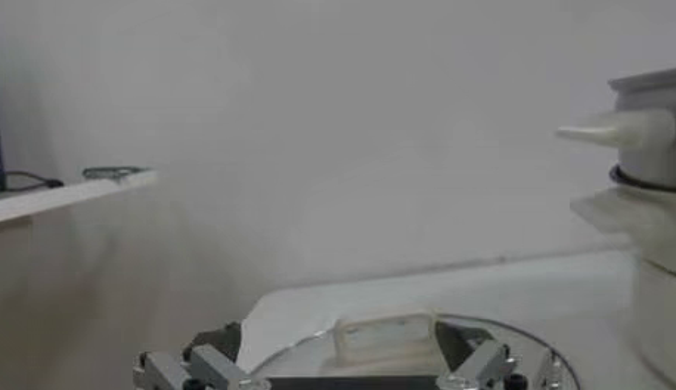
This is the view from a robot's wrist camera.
Pixel [577, 234] and pixel [53, 375] differ in depth, and the closer of them is pixel [577, 234].
Pixel [551, 265] and pixel [532, 296] differ in depth, and the closer of them is pixel [532, 296].
Pixel [439, 11] and pixel [295, 358] differ in depth, and the closer of them is pixel [295, 358].
The distance of pixel [53, 375] from pixel [295, 358] is about 599 mm.
The estimated distance from pixel [439, 11] to pixel [532, 296] is 378 mm.
Along the camera's viewing axis, pixel [272, 344] is 527 mm out.
Pixel [551, 265] and pixel [272, 344] are 376 mm apart.
